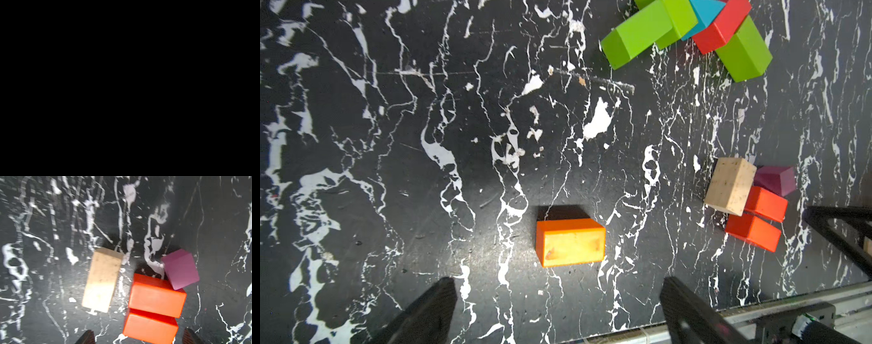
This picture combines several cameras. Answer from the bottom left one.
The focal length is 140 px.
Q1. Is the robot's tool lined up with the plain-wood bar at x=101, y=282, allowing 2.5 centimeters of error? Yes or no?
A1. No.

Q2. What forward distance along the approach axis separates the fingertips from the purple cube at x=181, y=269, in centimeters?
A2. ~5.7 centimeters.

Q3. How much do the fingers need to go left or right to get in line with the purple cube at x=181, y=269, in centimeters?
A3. 3.5 centimeters to the right.

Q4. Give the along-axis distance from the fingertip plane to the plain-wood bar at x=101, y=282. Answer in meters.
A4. ~0.053 meters.

